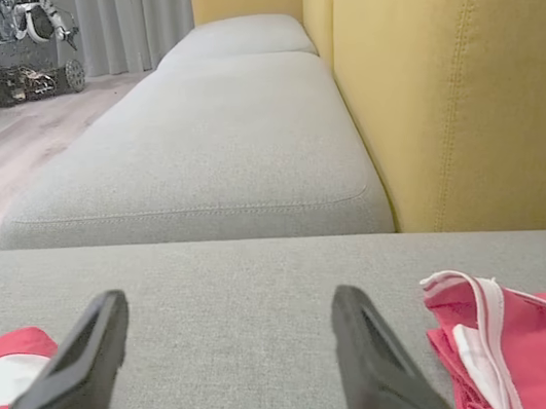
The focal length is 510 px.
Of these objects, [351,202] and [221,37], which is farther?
[221,37]

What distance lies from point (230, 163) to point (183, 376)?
46.1 centimetres

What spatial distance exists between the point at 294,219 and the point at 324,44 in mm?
1188

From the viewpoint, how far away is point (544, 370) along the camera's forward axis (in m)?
0.274

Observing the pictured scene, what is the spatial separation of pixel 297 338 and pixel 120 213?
1.347 ft

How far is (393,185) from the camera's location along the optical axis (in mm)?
727

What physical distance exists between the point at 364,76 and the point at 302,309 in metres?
0.697

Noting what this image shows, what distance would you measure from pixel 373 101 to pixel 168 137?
0.338 meters

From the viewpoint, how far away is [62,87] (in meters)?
3.267

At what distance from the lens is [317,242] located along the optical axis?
0.491 m

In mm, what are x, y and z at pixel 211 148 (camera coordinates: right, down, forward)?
(-95, -84, 779)

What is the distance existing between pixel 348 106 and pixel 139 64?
2.985 meters

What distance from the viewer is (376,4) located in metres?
0.865

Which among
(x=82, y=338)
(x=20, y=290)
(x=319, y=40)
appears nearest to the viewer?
(x=82, y=338)

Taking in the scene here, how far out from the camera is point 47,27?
10.695 ft

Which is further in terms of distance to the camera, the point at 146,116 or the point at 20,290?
the point at 146,116

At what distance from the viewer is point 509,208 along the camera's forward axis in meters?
0.598

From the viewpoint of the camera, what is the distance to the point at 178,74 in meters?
1.359

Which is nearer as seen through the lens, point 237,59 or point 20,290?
point 20,290

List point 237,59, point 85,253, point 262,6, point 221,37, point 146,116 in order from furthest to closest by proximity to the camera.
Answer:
1. point 262,6
2. point 221,37
3. point 237,59
4. point 146,116
5. point 85,253

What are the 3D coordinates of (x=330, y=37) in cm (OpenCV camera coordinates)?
(16.7, -49.7, 161.2)

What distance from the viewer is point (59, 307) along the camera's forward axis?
0.386 meters

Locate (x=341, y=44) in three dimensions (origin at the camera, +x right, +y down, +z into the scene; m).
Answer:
(0.164, -0.386, 1.312)
